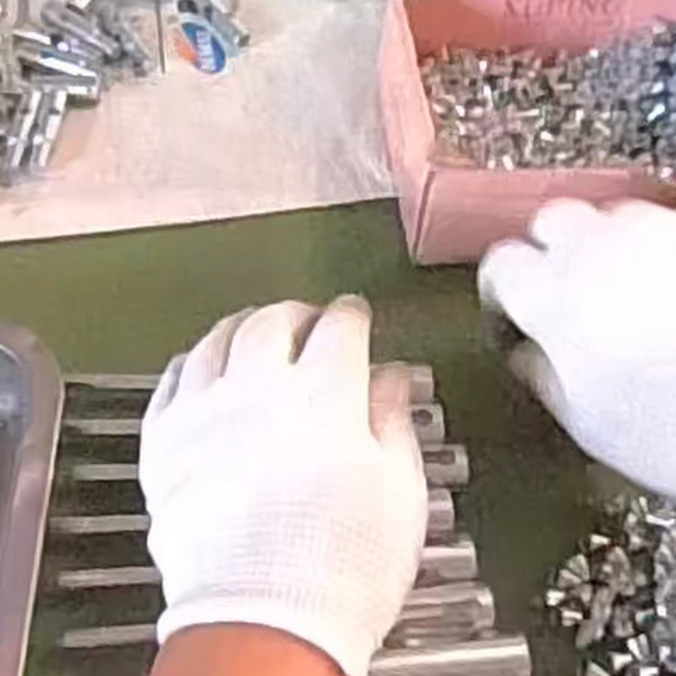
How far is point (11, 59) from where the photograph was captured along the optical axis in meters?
0.512

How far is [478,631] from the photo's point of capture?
0.355m

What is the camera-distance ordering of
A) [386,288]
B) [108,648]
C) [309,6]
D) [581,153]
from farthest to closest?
[309,6] → [581,153] → [386,288] → [108,648]

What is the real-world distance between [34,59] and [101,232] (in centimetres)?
11.4

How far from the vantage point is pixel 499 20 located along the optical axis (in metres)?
0.513

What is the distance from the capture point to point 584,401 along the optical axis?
338 mm

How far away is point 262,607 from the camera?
0.905ft

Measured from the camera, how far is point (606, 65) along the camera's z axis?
0.522 meters

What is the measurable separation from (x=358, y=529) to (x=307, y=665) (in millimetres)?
41

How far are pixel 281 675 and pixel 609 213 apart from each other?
0.199 meters

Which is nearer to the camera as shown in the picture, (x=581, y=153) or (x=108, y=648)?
(x=108, y=648)

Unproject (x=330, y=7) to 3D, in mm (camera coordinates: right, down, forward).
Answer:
(-5, -173, 559)

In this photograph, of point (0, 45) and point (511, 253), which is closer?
point (511, 253)

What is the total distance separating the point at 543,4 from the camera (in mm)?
515

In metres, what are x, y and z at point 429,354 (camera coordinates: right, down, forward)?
(0.035, 0.007, 0.418)

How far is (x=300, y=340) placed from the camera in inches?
14.11

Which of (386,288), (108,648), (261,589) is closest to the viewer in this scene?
(261,589)

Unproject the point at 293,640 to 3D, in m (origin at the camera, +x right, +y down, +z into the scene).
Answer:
(-0.012, 0.080, 0.275)

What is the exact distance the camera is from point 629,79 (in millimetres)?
517

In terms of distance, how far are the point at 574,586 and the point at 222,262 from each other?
19.5 centimetres

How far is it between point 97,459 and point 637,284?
0.202 metres

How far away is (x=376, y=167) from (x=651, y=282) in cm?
19.1

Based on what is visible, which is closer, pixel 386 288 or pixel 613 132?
pixel 386 288
